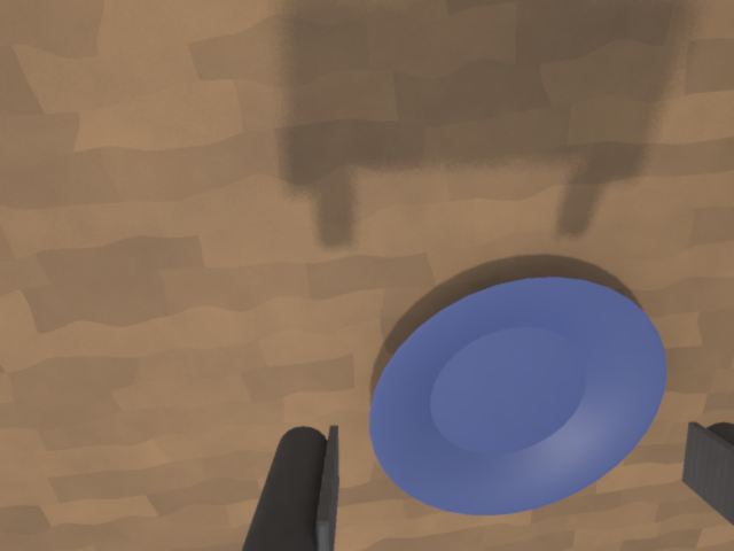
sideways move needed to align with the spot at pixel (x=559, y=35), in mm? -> The horizontal offset in the image from the tool tip to the spot at pixel (x=559, y=35) is 35 mm to the right.
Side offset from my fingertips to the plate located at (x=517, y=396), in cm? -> Lining my fingers up with the plate located at (x=517, y=396) takes a sideways move of 4.3 cm to the right.
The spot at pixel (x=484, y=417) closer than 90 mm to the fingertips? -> No.
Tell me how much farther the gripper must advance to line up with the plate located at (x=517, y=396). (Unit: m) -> The remaining forward travel before the fingers are even with the plate located at (x=517, y=396) is 0.114 m.
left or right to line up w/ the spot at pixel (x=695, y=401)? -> To reach the spot at pixel (x=695, y=401), the hand has to go right.
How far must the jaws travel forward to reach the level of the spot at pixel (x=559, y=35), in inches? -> Moving straight along its axis, the tool tip reaches the level of the spot at pixel (x=559, y=35) after 2.9 in.
